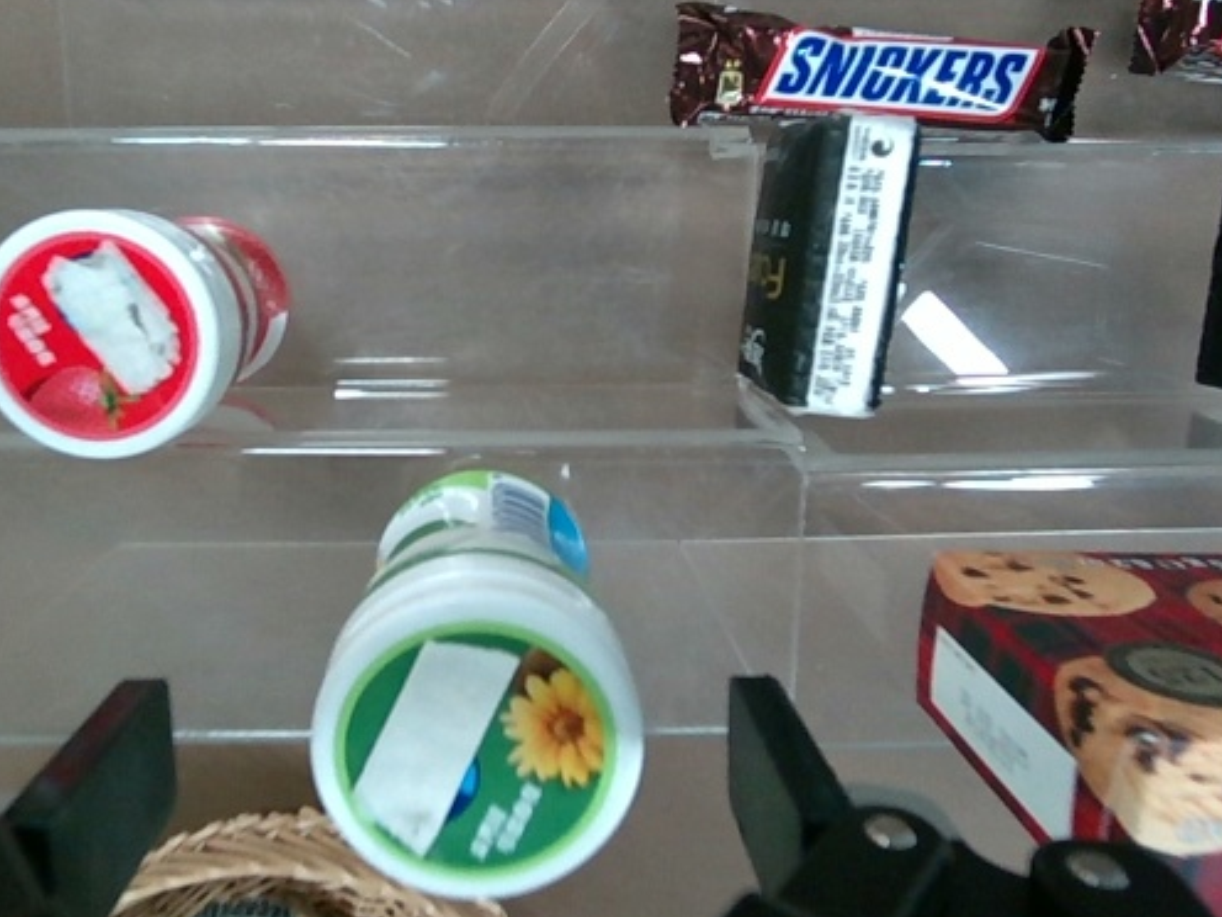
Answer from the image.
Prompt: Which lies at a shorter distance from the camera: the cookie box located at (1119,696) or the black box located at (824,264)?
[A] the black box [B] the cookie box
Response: B

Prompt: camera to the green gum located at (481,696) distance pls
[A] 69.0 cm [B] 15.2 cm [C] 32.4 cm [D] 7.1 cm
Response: B

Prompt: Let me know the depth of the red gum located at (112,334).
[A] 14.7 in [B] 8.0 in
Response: B

